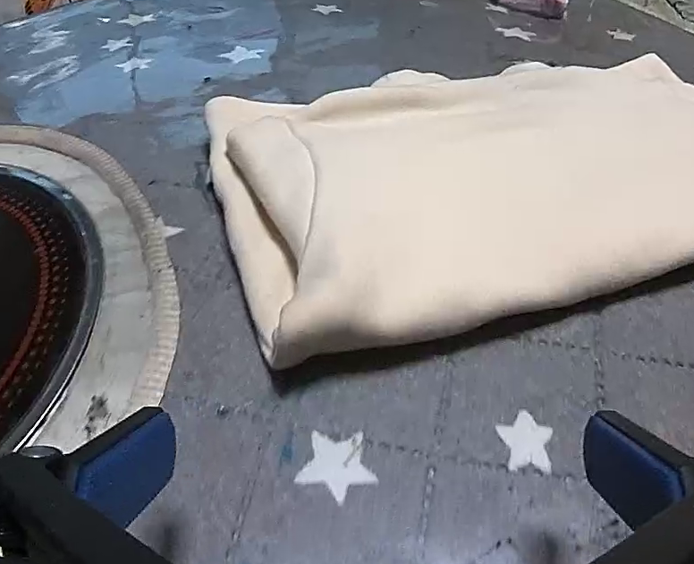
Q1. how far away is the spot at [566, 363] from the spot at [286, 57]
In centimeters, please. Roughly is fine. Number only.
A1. 28

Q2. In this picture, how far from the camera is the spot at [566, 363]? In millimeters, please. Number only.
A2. 224

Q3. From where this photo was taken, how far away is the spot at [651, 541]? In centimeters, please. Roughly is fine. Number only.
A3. 7

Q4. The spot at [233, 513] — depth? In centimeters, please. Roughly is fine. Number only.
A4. 19

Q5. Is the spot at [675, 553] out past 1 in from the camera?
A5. yep

